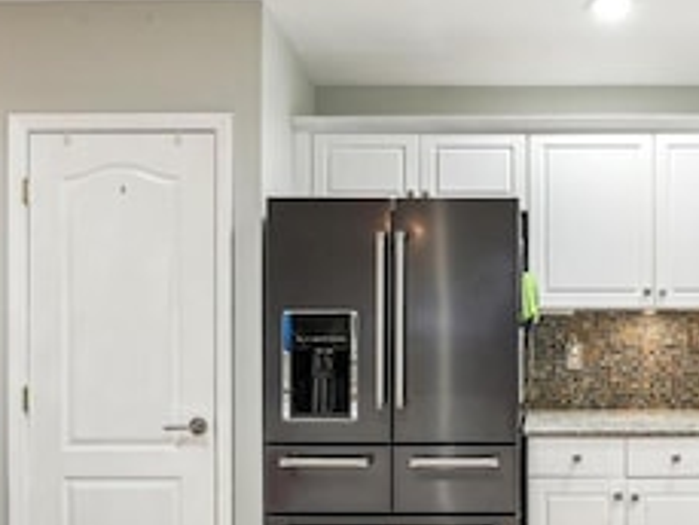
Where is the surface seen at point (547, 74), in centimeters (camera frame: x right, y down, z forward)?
(92, -85, 409)

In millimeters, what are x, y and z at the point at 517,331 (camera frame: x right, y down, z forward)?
(626, 254, 3284)

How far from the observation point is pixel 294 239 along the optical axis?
136 inches

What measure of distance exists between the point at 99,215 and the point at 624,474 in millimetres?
2213

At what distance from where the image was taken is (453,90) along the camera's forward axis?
430 centimetres

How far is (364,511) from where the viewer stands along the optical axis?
3360mm

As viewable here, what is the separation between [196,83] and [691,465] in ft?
7.83

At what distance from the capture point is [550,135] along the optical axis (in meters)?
3.86

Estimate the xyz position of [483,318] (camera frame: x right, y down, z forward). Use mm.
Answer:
(503, 209, 3301)

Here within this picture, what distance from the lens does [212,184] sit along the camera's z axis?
3560 millimetres

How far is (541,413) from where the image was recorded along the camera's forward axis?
13.0ft

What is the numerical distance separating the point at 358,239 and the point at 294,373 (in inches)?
21.6

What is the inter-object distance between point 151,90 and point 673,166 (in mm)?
2095

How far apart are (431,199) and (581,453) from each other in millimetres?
1152

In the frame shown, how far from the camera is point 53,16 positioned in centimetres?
372

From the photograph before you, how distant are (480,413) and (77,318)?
1.53 metres

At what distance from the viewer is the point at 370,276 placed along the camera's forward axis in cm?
339

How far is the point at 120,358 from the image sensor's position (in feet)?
11.8
